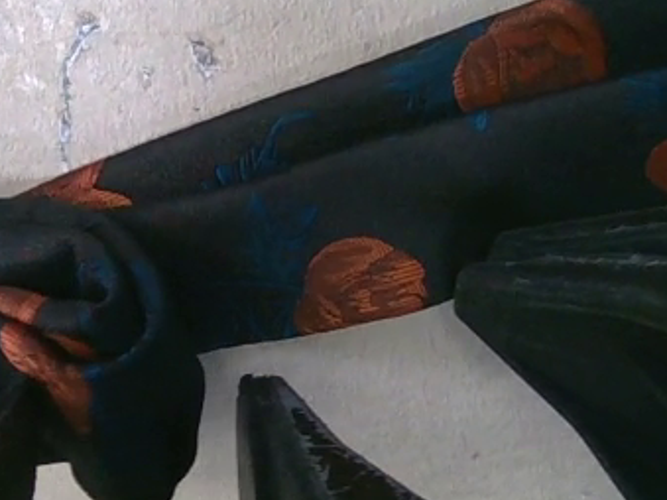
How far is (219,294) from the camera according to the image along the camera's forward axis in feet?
0.489

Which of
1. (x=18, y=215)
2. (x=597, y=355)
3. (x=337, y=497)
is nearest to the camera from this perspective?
(x=337, y=497)

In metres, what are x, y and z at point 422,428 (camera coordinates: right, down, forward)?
(0.016, 0.035, 0.170)

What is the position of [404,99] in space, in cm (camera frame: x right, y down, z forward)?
(1.1, -2.4, 14.0)

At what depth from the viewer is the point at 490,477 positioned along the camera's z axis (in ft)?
0.568

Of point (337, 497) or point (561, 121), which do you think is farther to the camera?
point (561, 121)

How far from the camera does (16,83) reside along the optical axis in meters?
0.146

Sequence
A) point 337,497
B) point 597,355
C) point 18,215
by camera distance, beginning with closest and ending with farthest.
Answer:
1. point 337,497
2. point 597,355
3. point 18,215

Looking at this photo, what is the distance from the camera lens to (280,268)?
147 millimetres

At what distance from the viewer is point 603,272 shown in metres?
0.119

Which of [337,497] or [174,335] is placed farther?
[174,335]

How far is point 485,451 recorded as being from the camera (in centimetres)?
17.1

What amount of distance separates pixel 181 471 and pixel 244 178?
0.051 meters

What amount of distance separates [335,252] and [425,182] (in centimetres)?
1.9

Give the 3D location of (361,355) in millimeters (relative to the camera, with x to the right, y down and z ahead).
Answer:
(4, 20, 164)

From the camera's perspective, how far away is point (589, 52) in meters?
0.137

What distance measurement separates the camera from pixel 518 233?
141 millimetres

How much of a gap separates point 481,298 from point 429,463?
0.051 metres

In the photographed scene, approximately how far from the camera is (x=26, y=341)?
0.125 meters

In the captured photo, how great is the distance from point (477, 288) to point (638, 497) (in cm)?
3.7

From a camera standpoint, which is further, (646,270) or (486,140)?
(486,140)

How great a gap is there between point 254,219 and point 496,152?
40mm

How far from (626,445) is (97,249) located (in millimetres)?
84
